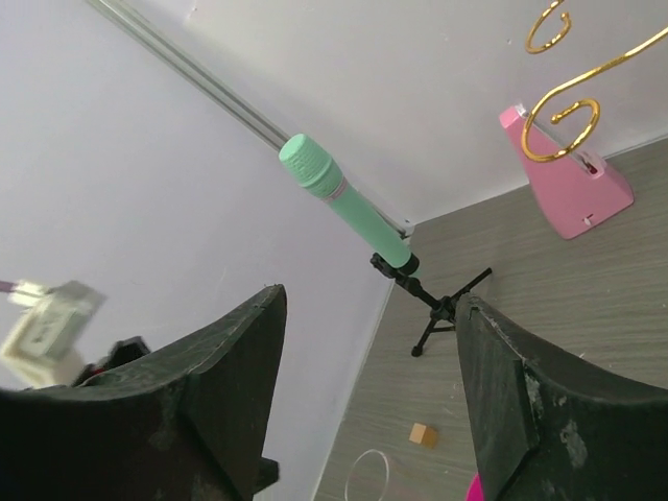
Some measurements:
Along the camera's viewing axis, point (524, 180) is 0.775 m out.
The camera is separated from point (122, 201) by 0.763 m.
Point (214, 114) sits 0.881 m from the camera.
